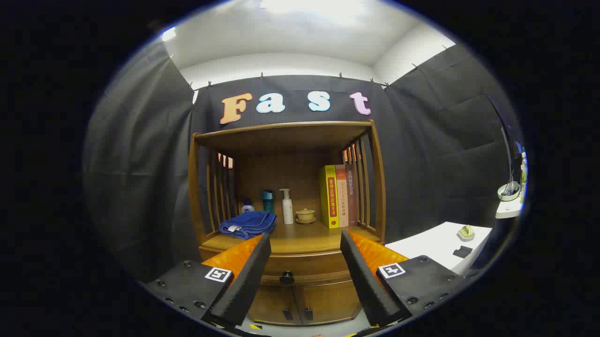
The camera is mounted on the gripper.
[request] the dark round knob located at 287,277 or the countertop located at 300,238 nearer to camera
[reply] dark round knob
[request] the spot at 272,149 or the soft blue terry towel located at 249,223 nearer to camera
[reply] soft blue terry towel located at 249,223
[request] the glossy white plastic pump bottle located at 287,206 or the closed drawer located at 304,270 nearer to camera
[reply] closed drawer
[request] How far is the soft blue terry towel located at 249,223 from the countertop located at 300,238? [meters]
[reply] 0.199
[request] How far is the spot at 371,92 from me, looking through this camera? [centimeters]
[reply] 155.6
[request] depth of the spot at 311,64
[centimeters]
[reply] 168.9
